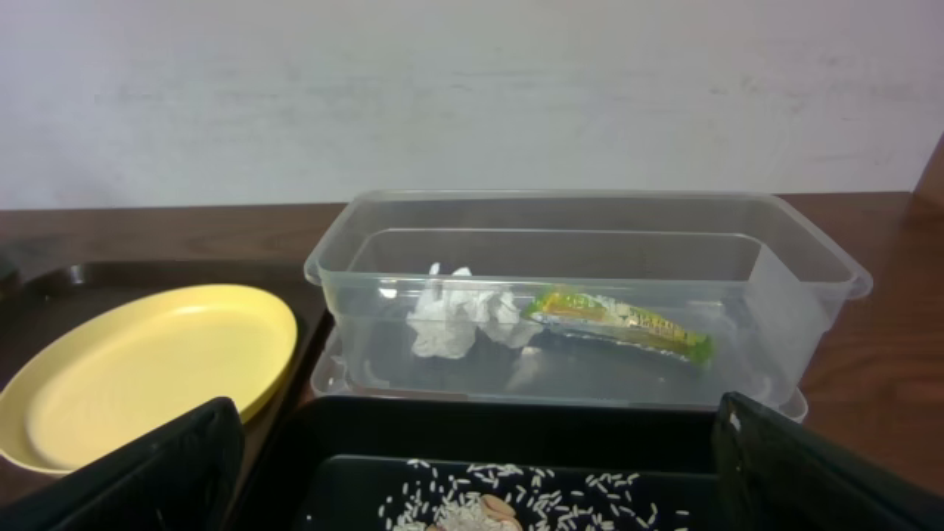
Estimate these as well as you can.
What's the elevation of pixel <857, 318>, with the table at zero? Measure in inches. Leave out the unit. 0.0
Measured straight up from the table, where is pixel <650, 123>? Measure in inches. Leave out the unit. 3.7
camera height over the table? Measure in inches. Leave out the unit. 9.7
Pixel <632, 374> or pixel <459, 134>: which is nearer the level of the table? pixel <632, 374>
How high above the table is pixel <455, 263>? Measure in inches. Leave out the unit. 1.7
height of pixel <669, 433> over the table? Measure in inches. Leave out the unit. 1.2
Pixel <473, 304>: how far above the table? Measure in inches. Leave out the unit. 3.2
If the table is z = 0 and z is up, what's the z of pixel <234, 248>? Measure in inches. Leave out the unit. 0.0
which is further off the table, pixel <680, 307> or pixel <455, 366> pixel <680, 307>
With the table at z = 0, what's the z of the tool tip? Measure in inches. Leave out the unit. 6.6
